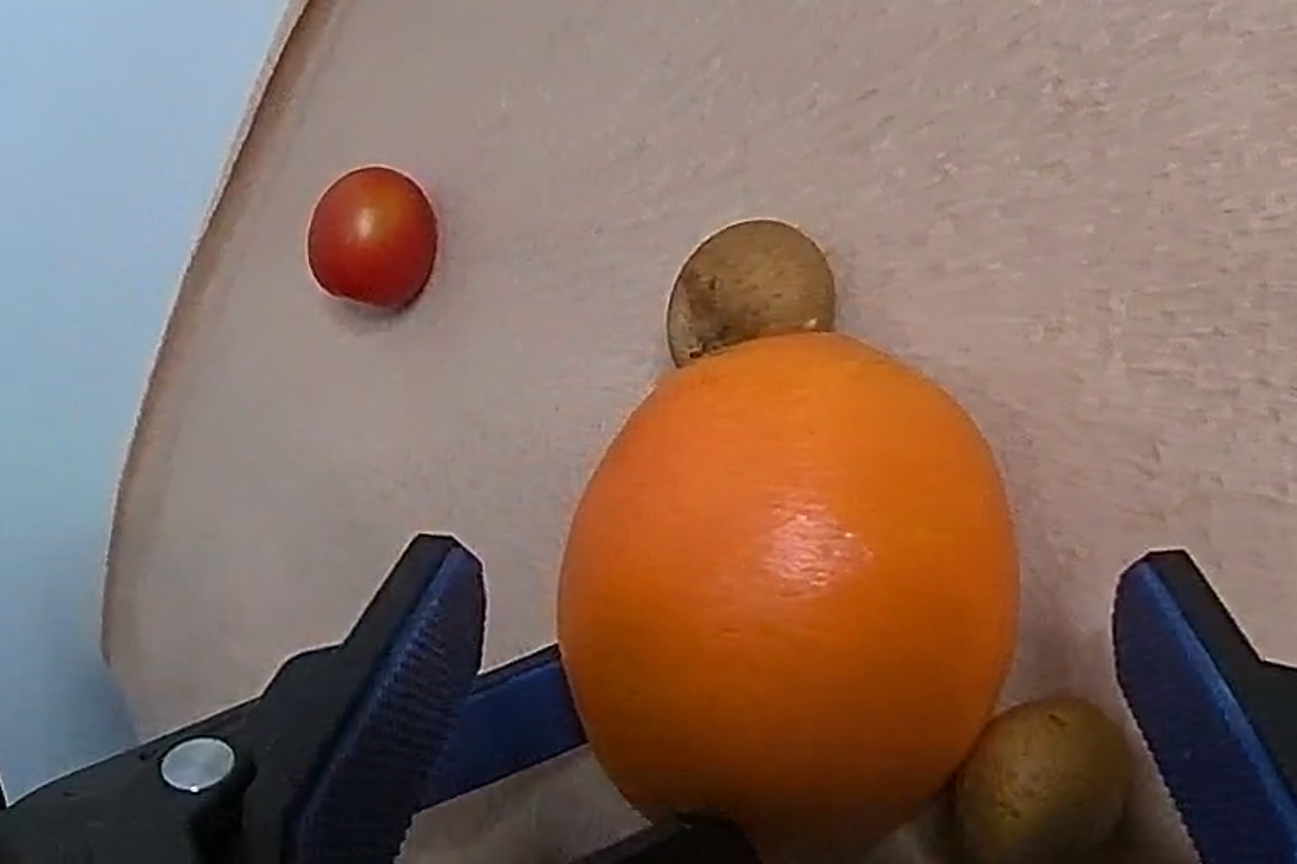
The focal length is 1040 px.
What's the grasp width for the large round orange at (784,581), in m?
0.059 meters
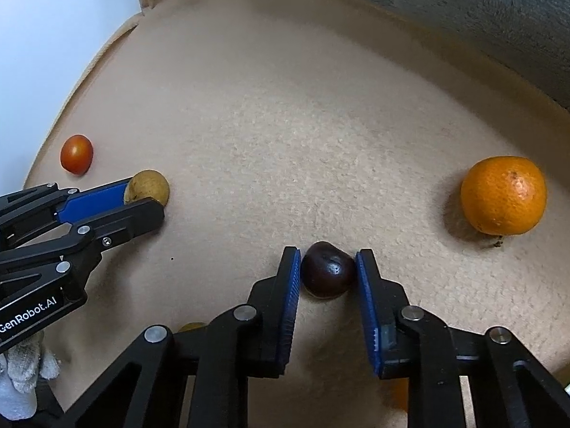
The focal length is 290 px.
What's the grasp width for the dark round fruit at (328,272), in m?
0.023 meters
